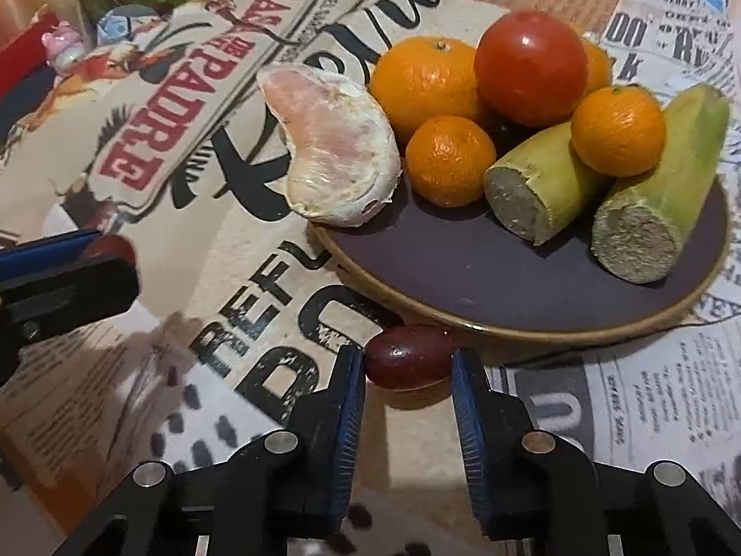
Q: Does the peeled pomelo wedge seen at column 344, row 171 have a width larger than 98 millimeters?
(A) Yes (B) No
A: B
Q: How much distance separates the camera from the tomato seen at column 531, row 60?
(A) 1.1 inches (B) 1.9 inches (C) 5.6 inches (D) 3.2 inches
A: C
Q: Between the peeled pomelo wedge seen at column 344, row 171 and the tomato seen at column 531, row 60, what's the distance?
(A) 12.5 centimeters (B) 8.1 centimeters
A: B
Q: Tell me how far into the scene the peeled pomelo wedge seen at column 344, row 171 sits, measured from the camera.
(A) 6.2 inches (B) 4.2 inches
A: A
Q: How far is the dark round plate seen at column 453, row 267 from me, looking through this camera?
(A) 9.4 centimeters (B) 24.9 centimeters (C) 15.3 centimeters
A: C
